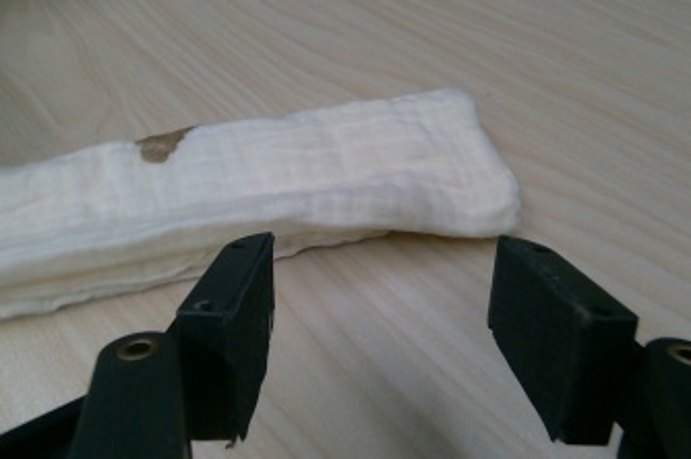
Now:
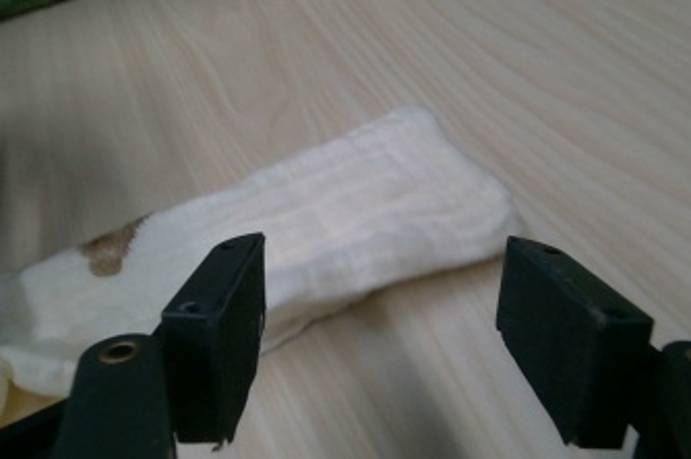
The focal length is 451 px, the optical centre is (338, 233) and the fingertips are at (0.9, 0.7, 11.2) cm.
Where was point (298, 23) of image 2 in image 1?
[115, 39]
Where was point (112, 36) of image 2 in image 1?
out of view
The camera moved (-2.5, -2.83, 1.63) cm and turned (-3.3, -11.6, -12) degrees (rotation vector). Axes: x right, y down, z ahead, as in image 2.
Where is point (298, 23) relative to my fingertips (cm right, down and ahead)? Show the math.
Same point in image 1: (115, 39)
Lens distortion: small
Without the rotation = (115, 39) rotated by (3.3, 11.6, 12) degrees = (259, -10)
Shift in x = 259 - 298 = -39 px
Pixels from centre = 259 - 338 = -79 px
Depth = (focal length * move right - pixels from centre * move ahead) / shift = (451 * (-2.5) - (-79) * 1.63) / (-39) = (-1127.5 - (-128.77)) / (-39) = -998.73 / (-39) = 25.6 cm
Right of the camera = (x - centre x) * depth / focal length = (298 - 338) * 25.6 / 451 = -2.3 cm
Down from the camera = (y - centre y) * depth / focal length = (23 - 233) * 25.6 / 451 = -11.9 cm
From the fingertips = (right, down, depth) - fingertips = (-2.3, -11.9, 25.6) - (0.9, 0.7, 11.2) = (-3.2, -12.6, 14.4) cm
If I closed now, would that point be between the fingertips? no
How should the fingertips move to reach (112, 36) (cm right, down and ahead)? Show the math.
Same point in image 1: out of view, so can't triangulate
Depth by eye ≈ 26.4 cm
Right of the camera ≈ -13.4 cm
Down from the camera ≈ -11.7 cm
From the fingertips = (right, down, depth) - fingertips = (-13.4, -11.7, 26.4) - (0.9, 0.7, 11.2) = (-14.3, -12.4, 15.2) cm
If I closed now, would that point be between the fingertips? no
